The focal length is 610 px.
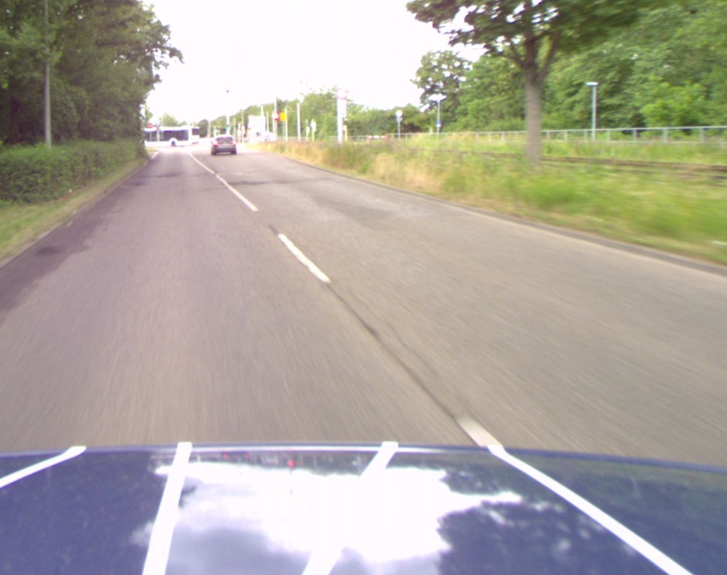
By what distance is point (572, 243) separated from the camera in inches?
361

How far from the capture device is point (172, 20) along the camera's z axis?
1455 inches

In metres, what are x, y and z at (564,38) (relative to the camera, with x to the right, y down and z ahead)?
(3.70, -4.73, 12.32)

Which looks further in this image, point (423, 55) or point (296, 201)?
point (423, 55)

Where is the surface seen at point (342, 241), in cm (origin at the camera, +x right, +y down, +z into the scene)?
(-39, -68, 963)

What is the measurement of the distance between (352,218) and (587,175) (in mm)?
4767

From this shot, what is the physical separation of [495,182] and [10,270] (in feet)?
34.3

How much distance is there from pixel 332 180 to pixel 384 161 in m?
1.86

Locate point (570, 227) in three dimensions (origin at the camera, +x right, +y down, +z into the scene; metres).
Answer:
(2.82, -0.96, 10.06)

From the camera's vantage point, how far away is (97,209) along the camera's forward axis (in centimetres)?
1320

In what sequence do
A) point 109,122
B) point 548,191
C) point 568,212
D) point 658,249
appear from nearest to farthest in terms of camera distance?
1. point 658,249
2. point 568,212
3. point 548,191
4. point 109,122

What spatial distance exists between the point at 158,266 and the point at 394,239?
3767mm

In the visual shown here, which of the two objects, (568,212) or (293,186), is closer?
(568,212)

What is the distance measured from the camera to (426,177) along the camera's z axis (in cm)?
1642

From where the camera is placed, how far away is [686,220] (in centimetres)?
853

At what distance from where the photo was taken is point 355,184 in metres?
18.2

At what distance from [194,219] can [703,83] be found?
119 feet

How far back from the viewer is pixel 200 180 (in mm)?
21407

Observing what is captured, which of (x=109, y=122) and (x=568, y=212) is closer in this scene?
(x=568, y=212)

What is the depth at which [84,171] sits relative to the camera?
16729mm

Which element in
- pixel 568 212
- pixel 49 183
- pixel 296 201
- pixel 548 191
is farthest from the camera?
pixel 296 201

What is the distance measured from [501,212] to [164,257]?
6.23 m

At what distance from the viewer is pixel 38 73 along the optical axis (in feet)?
42.7
